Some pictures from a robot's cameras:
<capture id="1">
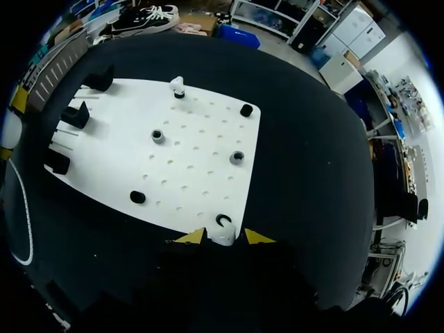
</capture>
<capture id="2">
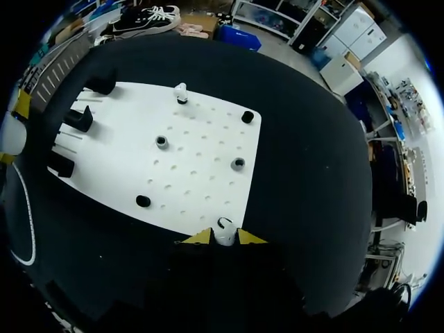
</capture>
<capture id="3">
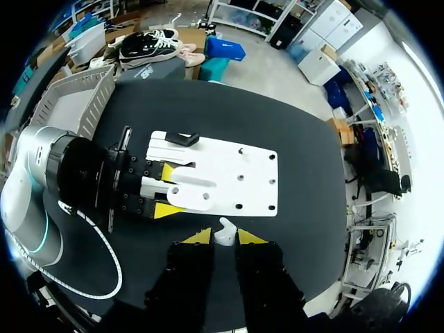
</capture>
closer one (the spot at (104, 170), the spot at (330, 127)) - the spot at (104, 170)
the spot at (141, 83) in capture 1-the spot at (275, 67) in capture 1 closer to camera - the spot at (141, 83) in capture 1
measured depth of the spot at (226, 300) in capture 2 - 0.126m
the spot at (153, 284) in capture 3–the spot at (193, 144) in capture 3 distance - 0.321m
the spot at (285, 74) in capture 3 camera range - 1.697m
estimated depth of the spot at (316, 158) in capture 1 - 0.185m
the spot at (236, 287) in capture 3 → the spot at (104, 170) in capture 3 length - 0.347m
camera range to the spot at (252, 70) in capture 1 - 0.196m
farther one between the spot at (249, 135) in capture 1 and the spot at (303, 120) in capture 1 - the spot at (303, 120) in capture 1
